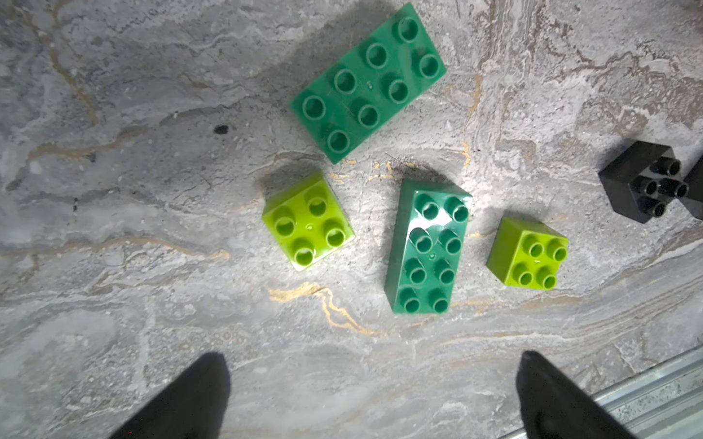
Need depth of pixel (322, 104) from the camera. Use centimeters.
~12.8 cm.
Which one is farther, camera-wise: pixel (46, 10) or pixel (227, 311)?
Pixel (227, 311).
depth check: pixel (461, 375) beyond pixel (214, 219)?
Yes.
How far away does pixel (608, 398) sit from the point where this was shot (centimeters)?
~25.3 cm.
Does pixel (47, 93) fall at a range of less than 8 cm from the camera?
No.
